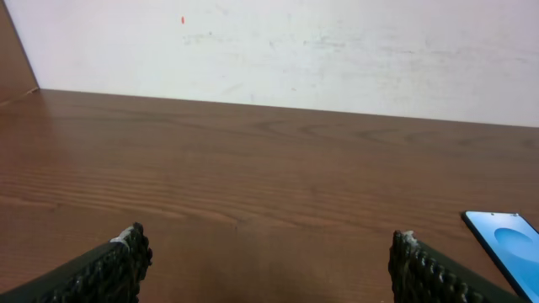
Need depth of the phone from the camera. about 31.8 centimeters
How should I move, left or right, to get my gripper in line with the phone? right
